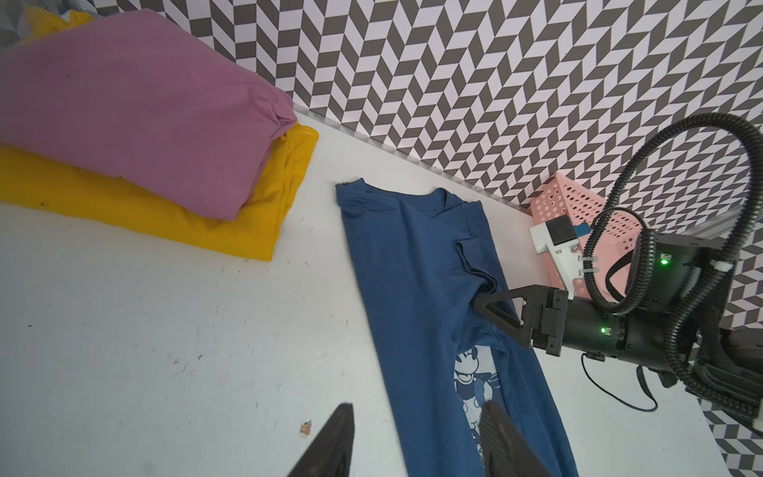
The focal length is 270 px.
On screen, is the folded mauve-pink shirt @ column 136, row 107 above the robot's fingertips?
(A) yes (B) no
(A)
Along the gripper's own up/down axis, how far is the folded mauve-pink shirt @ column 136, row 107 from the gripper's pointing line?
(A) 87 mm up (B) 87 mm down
(A)
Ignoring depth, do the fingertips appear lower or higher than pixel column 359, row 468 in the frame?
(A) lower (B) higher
(B)
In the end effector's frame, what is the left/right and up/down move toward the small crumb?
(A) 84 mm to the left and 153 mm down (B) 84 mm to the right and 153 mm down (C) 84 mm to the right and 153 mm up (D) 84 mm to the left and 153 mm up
(A)
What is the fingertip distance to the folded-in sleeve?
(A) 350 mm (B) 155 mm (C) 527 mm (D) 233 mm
(A)
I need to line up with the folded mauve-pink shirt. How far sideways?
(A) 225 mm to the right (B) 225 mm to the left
(B)
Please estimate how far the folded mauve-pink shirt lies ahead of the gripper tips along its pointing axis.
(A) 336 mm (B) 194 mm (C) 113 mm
(B)
